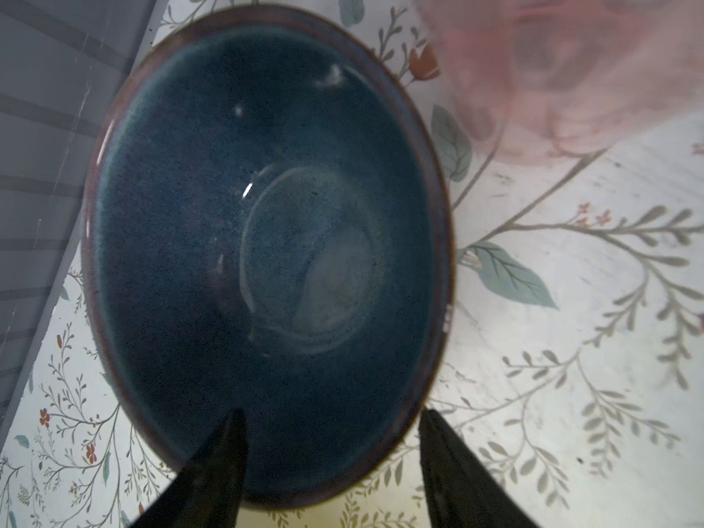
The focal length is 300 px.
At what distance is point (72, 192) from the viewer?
0.245 meters

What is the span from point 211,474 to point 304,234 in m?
0.095

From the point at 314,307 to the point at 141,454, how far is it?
0.630ft

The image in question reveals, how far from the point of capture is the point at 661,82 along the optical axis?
10.1cm

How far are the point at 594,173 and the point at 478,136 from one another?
41 mm

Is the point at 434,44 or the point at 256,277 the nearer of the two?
the point at 434,44

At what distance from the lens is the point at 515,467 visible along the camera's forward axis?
12.4 cm

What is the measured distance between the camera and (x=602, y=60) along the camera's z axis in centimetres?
10.6

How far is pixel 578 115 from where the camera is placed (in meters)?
0.109

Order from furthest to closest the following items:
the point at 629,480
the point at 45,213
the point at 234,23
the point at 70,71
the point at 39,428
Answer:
the point at 39,428 > the point at 45,213 > the point at 70,71 > the point at 629,480 > the point at 234,23

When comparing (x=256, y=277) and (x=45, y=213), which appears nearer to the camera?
(x=256, y=277)

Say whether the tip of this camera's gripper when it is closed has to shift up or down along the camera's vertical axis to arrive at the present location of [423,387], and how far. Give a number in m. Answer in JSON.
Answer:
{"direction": "up", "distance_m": 0.021}

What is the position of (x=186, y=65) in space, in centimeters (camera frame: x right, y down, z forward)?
(-5.5, -6.2, 9.4)

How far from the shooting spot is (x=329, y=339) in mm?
136

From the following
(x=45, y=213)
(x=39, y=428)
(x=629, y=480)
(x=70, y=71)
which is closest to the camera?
(x=629, y=480)

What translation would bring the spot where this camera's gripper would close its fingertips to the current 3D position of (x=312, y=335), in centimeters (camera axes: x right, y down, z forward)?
(-1.2, -1.7, 4.5)

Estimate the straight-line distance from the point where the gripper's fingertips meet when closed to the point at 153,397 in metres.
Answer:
0.075

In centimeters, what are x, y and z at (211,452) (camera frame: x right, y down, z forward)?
(-3.5, 4.4, 7.3)

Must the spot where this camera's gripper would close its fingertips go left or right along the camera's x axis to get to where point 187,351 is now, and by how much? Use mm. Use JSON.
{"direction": "left", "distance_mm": 67}

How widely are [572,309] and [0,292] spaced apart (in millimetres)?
425

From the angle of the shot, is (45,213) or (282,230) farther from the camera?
(45,213)

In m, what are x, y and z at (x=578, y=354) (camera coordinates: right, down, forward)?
(0.082, 0.031, 0.114)

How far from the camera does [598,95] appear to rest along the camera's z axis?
0.107 m

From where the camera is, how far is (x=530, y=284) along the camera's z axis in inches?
4.65

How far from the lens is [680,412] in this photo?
0.105 m

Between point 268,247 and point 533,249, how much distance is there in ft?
0.380
